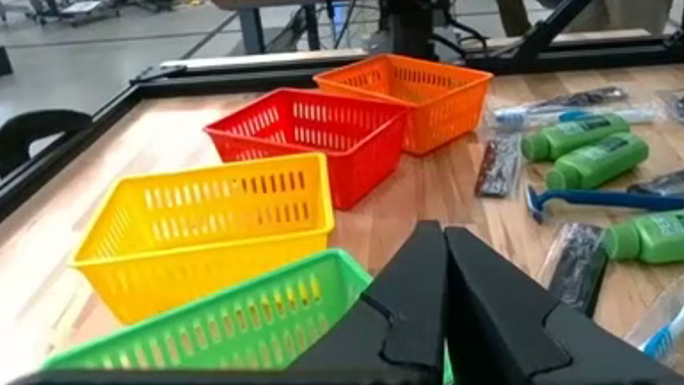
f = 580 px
The spot at pixel 107,318 appears at a camera distance of 404 millimetres.
The spot at pixel 47,267 appears at a camera distance of 471 millimetres.
The spot at pixel 519,89 appears at a camera distance of 728 millimetres.
The spot at pixel 302,64 appears at a camera distance of 875 millimetres.
